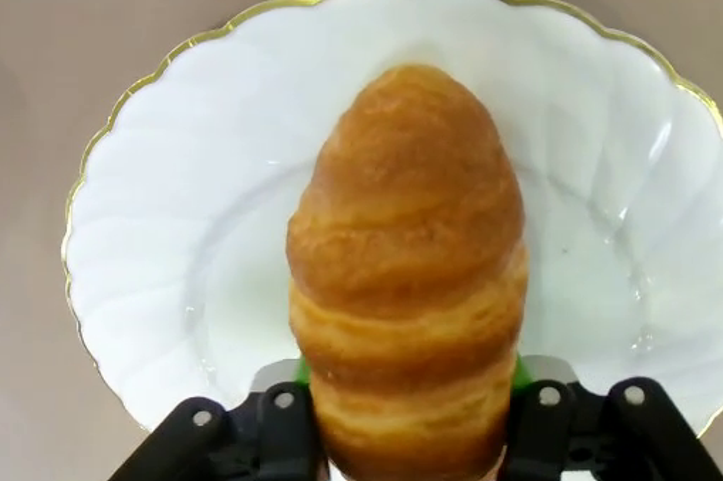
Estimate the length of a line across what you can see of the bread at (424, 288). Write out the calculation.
Actual size ≈ 4.7 cm
Edge pixels: (290, 294), (526, 285)
Size in pixels = √((526 − 290)² + (294 − 285)²) = 236 px
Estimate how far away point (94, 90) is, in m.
0.126
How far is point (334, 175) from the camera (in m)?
0.098
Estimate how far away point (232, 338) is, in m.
0.158
